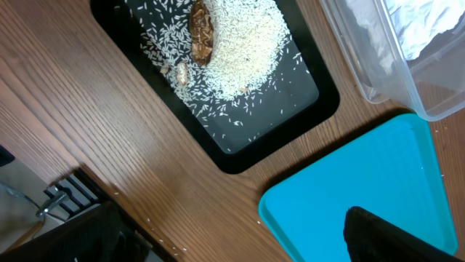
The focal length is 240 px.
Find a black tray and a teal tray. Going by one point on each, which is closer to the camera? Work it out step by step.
Black tray: pixel (236, 152), depth ≈ 35.7 cm
Teal tray: pixel (378, 175), depth ≈ 41.0 cm
Depths: 35.7 < 41.0
Closer: black tray
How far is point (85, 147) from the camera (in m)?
0.33
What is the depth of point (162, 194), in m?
0.37
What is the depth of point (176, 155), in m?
0.35
